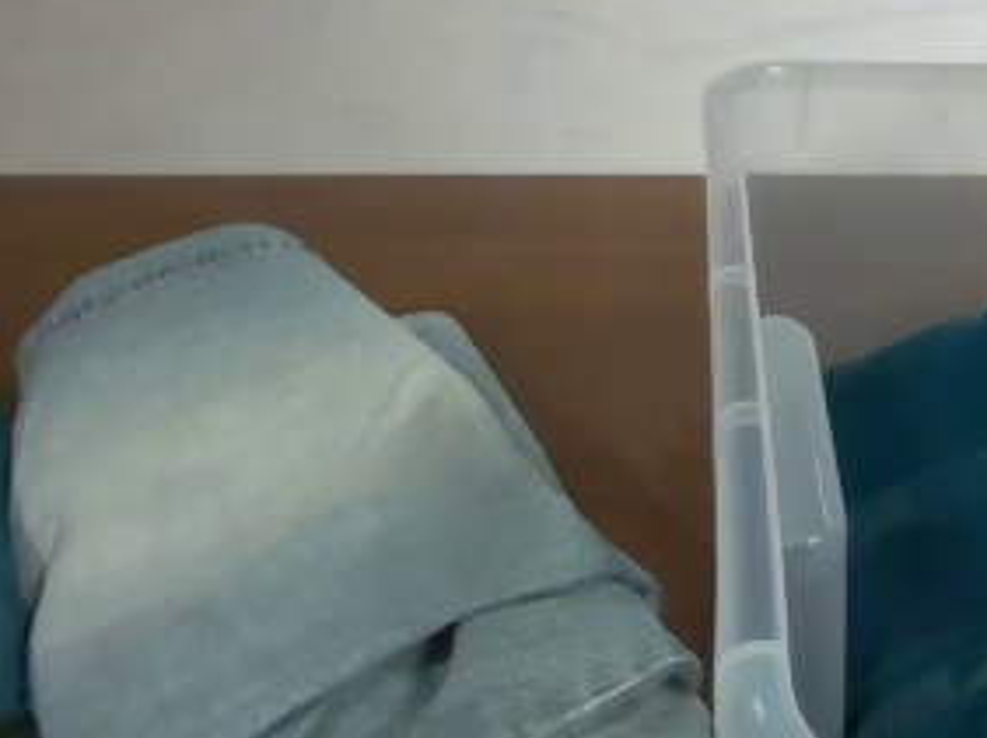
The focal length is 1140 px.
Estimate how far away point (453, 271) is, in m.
0.533
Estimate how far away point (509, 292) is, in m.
0.517
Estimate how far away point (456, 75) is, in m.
0.599
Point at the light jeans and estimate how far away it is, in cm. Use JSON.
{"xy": [369, 676], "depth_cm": 26.0}
